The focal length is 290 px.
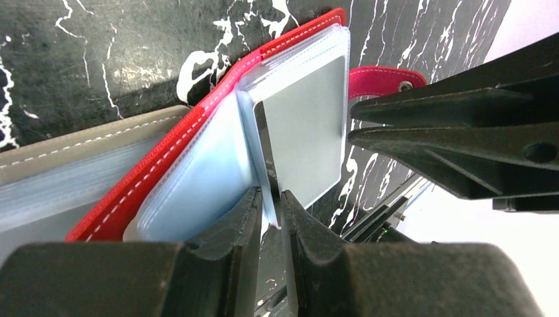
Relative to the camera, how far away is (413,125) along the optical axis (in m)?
0.154

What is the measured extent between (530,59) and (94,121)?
0.166 m

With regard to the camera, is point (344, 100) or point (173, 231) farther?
point (344, 100)

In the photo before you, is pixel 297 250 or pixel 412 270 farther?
pixel 297 250

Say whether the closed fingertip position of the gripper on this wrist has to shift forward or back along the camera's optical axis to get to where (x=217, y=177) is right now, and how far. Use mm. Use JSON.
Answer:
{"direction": "back", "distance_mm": 41}

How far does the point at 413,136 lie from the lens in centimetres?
13.7

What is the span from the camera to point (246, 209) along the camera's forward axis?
0.111 m

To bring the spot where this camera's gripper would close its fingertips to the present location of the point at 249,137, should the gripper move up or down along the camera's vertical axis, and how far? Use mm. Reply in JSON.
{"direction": "up", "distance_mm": 28}

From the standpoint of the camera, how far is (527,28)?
1.404 feet

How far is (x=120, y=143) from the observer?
9.5cm

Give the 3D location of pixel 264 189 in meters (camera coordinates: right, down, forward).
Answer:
(-0.005, 0.014, 0.142)

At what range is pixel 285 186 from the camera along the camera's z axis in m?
0.148

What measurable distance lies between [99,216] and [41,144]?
3.0 centimetres

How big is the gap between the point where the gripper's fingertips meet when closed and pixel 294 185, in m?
0.014

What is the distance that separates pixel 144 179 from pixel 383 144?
118 millimetres

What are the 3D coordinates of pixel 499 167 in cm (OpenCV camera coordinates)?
(11.2, 0.3, 14.0)

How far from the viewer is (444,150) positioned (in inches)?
5.56

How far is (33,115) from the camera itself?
78 millimetres

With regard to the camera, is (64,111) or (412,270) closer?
(412,270)

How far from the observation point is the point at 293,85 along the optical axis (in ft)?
0.388

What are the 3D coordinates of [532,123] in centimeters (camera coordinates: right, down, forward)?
(11.5, -1.7, 12.5)

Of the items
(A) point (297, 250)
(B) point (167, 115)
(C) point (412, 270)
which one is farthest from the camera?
(B) point (167, 115)

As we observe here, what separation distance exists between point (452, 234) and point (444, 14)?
21.26 inches

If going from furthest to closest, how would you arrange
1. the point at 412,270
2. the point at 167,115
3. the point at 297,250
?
the point at 167,115
the point at 297,250
the point at 412,270

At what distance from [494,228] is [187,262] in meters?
0.714

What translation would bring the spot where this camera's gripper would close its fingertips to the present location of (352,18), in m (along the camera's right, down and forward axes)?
(0.047, -0.099, 0.013)

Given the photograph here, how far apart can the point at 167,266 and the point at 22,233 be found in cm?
6.6
